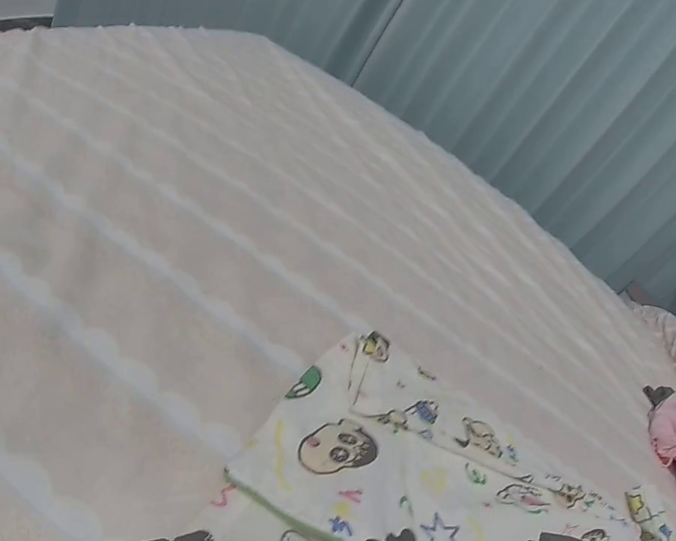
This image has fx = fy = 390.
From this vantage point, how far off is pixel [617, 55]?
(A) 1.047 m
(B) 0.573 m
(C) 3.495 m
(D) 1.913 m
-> A
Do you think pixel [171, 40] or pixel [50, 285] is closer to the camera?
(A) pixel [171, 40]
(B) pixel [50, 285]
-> B
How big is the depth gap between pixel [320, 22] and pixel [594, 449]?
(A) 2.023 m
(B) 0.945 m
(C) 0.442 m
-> B
